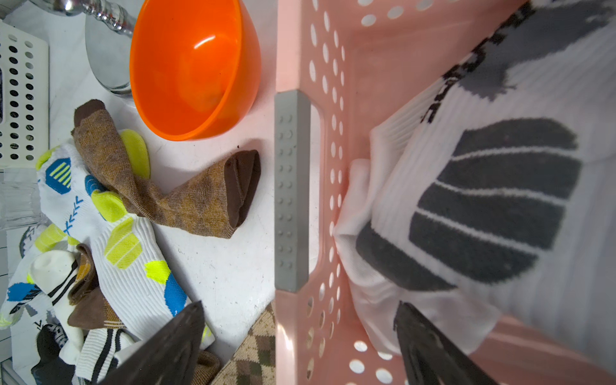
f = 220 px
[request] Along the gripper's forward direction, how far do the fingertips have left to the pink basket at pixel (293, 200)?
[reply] Around 1.7 cm
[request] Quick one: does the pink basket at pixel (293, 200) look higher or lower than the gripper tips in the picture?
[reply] Higher
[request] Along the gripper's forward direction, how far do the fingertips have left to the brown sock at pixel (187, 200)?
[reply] Around 10.5 cm
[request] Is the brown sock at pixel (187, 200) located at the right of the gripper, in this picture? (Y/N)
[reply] N
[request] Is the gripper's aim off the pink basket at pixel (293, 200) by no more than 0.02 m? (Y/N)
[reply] N
